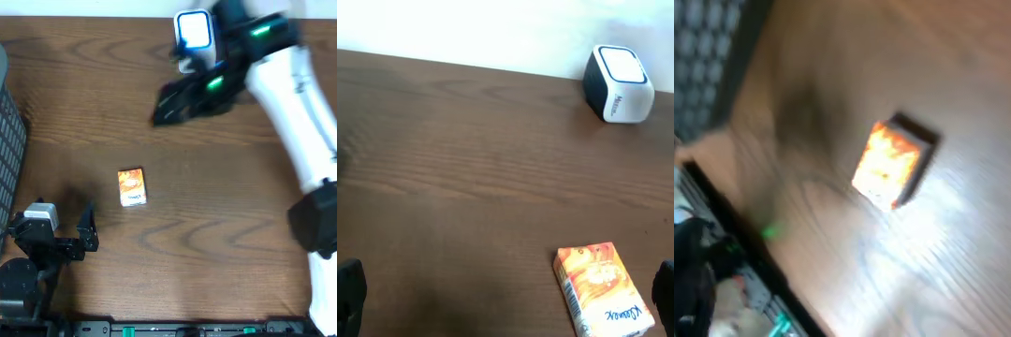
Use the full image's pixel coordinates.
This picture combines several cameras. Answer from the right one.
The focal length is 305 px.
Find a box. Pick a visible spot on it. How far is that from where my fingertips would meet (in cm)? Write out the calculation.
Where the fingertips would meet: at (854, 278), depth: about 9.5 cm
Box: at (892, 161), depth: about 27.2 cm
Ahead = object depth - fingertip depth = 27.2 - 9.5 = 17.7 cm
Right of the fingertips: about 3.3 cm
Down from the fingertips: about -4.0 cm
Total distance = sqrt(ahead^2 + right^2 + down^2) = sqrt(17.7^2 + 3.3^2 + (-4.0)^2) = 18.4 cm
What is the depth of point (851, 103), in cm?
32.0
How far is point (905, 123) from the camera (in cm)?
28.8
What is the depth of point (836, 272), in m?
0.384
